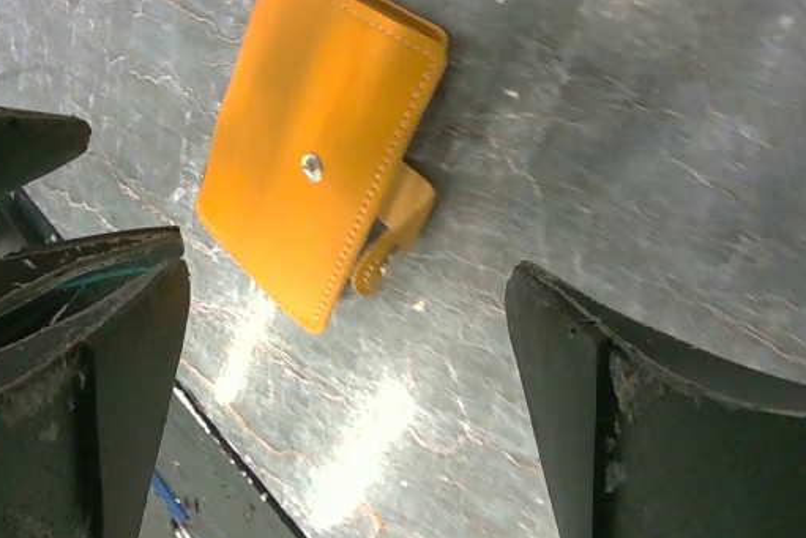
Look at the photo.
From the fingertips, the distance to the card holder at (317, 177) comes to 5 cm.
